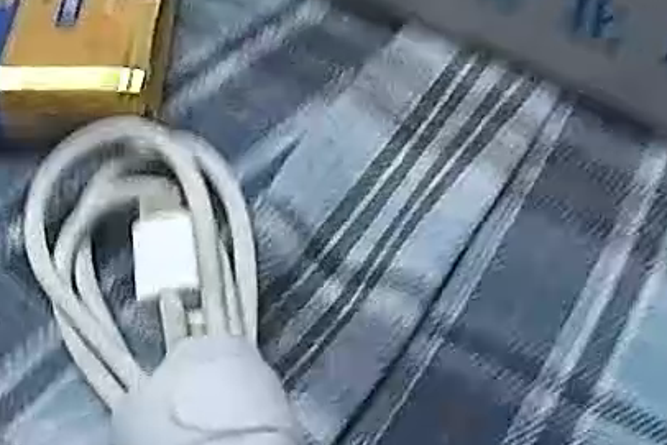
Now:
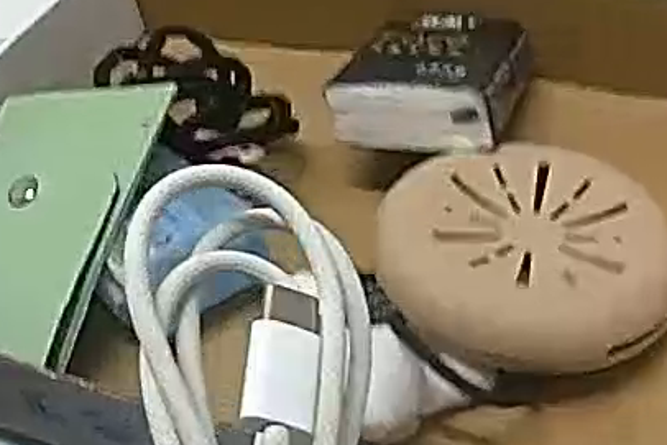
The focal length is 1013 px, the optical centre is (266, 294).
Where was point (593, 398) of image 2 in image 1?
out of view
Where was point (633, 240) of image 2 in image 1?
out of view
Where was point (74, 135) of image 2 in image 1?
out of view
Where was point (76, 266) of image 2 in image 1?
out of view
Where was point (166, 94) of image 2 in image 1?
out of view
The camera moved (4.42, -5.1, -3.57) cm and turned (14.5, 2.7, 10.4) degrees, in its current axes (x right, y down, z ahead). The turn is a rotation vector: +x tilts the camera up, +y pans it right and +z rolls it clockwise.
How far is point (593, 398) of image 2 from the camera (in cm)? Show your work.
In image 1: out of view, so can't triangulate
Estimated depth ≈ 23.4 cm
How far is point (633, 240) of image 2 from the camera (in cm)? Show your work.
In image 1: out of view, so can't triangulate
Estimated depth ≈ 24.4 cm
